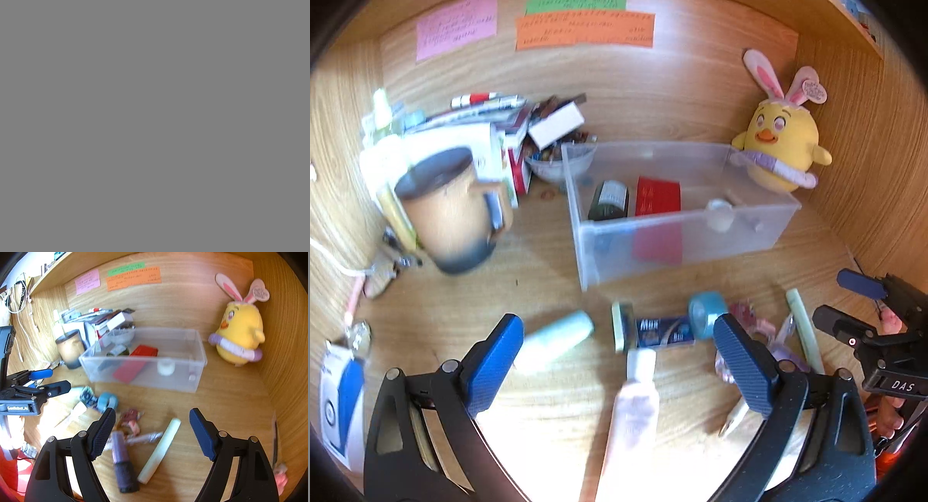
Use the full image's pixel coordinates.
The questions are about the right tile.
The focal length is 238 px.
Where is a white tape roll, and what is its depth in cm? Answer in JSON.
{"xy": [721, 211], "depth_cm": 19.0}
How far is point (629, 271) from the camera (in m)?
0.224
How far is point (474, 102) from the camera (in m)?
0.260
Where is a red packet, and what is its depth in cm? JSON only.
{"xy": [658, 194], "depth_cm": 29.0}
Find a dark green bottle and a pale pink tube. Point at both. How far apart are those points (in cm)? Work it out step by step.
Dark green bottle: pixel (609, 198), depth ~ 24.1 cm
Pale pink tube: pixel (632, 417), depth ~ 13.4 cm
Difference in the image plane ~ 16.9 cm
Depth difference = 24.1 - 13.4 = 10.7 cm
Straight-line distance = sqrt(difference in the image plane**2 + depth difference**2) = sqrt(16.9**2 + 10.7**2) = 20.0 cm
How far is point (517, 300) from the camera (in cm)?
20.7
